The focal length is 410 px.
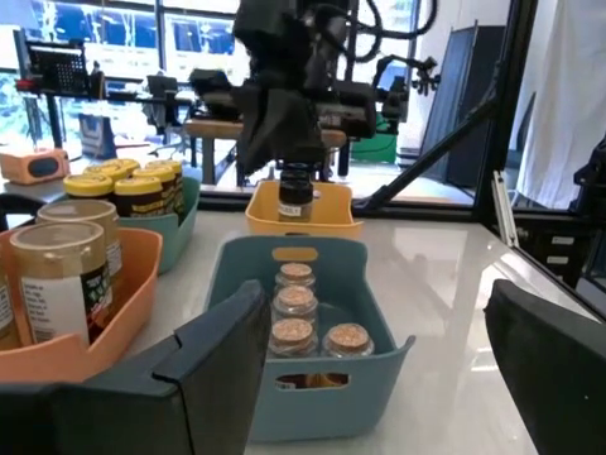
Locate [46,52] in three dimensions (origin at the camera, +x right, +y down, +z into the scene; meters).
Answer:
(-1.874, -1.282, 3.161)

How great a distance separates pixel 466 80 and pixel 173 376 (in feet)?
12.082

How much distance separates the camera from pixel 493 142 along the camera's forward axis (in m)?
0.701

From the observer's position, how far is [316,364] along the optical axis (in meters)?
0.254

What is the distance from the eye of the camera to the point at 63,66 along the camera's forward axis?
3.207 m

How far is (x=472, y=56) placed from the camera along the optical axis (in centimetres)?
318.6

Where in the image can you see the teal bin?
(186, 209)

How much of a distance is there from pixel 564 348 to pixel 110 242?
14.27 inches

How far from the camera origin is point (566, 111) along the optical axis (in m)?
2.440

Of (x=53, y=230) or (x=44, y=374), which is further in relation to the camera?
(x=53, y=230)

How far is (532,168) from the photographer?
2739mm

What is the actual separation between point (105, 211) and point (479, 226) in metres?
0.594

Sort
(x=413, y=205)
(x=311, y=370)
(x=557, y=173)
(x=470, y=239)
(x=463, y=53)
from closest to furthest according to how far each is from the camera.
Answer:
1. (x=311, y=370)
2. (x=470, y=239)
3. (x=413, y=205)
4. (x=557, y=173)
5. (x=463, y=53)

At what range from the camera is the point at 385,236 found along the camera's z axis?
0.647 m

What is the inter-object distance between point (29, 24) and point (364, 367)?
4003 mm

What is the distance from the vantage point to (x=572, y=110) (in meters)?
2.392

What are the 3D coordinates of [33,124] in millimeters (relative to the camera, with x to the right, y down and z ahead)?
(-2181, -836, 3512)
